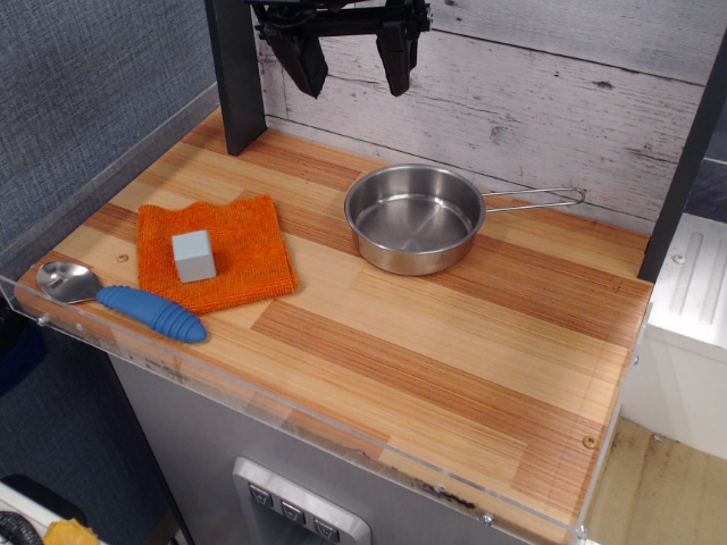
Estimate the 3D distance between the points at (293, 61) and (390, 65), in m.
0.058
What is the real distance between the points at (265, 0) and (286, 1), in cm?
1.4
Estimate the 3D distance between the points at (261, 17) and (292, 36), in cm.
2.2
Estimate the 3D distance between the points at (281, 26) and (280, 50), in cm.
1.4
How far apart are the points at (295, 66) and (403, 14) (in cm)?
7.3
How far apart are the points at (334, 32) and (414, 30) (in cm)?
4.6
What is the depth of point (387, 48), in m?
0.372
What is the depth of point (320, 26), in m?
0.383
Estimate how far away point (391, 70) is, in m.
0.386
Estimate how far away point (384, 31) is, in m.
0.363
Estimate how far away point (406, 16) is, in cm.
36.5
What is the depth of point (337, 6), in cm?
36.0
